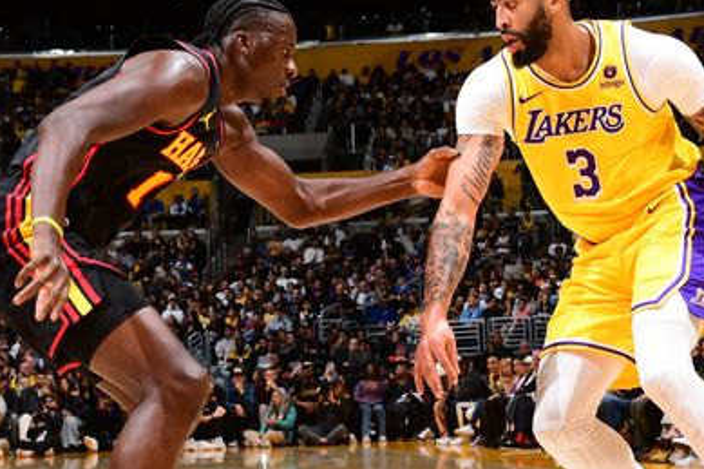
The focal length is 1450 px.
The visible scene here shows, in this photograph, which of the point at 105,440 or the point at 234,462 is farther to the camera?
the point at 105,440

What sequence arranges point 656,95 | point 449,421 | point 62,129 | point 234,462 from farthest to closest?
point 449,421, point 234,462, point 656,95, point 62,129

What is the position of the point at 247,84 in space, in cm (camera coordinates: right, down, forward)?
(-31, -44, 431)

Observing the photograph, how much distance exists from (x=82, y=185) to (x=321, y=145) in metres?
30.0

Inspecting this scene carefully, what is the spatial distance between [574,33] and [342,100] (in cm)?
3164

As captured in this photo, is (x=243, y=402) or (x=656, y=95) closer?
(x=656, y=95)

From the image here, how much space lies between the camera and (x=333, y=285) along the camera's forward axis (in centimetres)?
2683

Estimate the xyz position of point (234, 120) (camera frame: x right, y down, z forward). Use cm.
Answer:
(-37, -36, 464)

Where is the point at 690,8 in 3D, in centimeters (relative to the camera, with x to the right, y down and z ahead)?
(827, -551, 3593)

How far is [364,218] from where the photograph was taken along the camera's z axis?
3162 cm

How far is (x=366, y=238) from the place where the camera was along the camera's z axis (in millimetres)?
29254

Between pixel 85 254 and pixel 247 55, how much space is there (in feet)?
2.48

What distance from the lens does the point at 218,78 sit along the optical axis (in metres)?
4.15

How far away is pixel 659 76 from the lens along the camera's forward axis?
463cm

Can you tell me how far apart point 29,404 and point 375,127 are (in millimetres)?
16754

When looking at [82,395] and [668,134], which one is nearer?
[668,134]

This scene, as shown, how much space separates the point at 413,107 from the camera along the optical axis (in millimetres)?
35336

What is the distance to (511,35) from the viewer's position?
4636mm

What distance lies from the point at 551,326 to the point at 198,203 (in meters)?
27.8

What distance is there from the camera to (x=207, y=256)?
100 ft

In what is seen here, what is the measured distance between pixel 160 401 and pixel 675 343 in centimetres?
160

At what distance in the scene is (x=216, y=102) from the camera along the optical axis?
4158 mm

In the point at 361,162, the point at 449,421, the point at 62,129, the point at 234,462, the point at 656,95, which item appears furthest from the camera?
the point at 361,162
